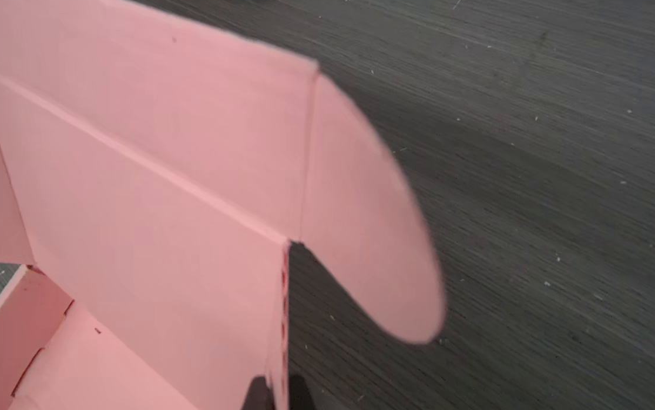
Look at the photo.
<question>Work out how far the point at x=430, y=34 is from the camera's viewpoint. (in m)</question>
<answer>0.291 m</answer>
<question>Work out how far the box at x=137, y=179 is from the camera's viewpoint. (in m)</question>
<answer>0.103 m</answer>
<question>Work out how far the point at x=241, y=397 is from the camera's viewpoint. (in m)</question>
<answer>0.128 m</answer>
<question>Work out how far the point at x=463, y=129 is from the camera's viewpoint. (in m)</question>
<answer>0.257 m</answer>
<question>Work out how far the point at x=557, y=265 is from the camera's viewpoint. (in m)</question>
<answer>0.221 m</answer>
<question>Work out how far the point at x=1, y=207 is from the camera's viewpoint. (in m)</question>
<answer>0.155 m</answer>
